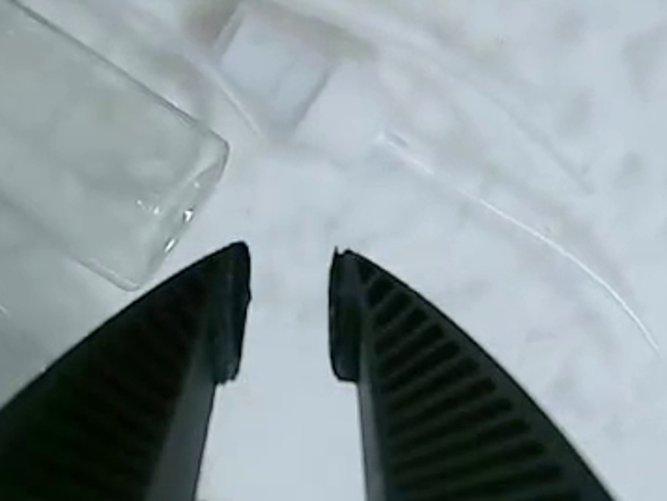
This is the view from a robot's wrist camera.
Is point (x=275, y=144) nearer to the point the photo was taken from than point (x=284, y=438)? Yes
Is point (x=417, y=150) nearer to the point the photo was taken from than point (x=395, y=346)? No
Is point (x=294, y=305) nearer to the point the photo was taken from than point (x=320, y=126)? No
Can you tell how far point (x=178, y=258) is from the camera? Maybe 22.5 cm.
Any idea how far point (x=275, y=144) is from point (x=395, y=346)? It comes to 10.4 cm.
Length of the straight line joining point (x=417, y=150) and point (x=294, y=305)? That's roughly 5.6 cm.
